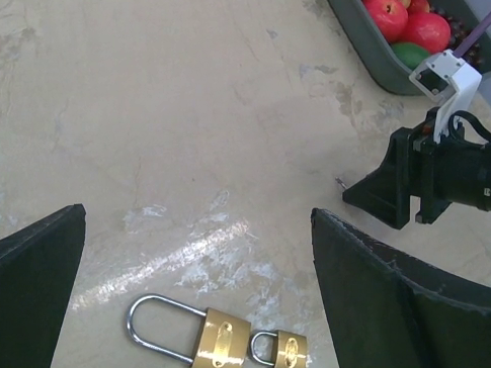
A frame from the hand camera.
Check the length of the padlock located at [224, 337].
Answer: 11.4 cm
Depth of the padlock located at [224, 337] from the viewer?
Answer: 35.7 cm
